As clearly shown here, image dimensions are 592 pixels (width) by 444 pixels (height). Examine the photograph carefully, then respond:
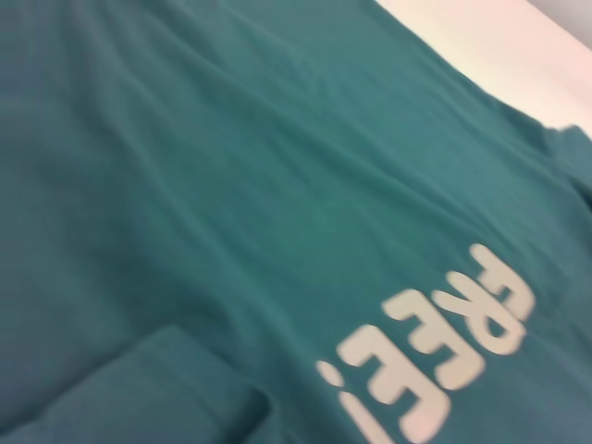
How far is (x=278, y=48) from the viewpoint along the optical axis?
0.42 meters

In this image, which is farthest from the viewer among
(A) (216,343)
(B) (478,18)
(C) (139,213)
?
(B) (478,18)

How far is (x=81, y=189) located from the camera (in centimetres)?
26.8

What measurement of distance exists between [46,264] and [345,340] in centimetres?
13.9

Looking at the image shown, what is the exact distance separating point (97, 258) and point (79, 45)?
0.15m

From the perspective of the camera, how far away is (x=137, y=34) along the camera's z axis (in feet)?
1.19

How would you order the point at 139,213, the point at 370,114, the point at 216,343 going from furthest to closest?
the point at 370,114 → the point at 139,213 → the point at 216,343

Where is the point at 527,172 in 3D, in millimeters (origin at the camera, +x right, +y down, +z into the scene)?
(183, -41, 437)

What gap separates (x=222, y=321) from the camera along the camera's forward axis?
0.24m

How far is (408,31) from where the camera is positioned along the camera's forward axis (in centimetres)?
52.1

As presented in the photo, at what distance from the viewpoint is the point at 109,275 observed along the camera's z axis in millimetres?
244

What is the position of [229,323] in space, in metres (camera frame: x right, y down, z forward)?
(-0.026, 0.042, 0.243)

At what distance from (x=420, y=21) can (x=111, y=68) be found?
342 millimetres

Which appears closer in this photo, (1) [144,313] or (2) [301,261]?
(1) [144,313]

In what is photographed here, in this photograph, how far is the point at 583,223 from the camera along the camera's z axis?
416mm

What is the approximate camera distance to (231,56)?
38.6cm

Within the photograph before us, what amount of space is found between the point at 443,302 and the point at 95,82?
0.23m

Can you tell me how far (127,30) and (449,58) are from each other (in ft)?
0.99

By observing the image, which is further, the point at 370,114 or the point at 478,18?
the point at 478,18

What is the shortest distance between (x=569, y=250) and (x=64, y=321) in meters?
0.33

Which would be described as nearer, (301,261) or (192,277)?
(192,277)

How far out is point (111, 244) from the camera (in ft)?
0.83

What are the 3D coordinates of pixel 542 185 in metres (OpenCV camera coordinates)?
(0.191, -0.031, 0.431)
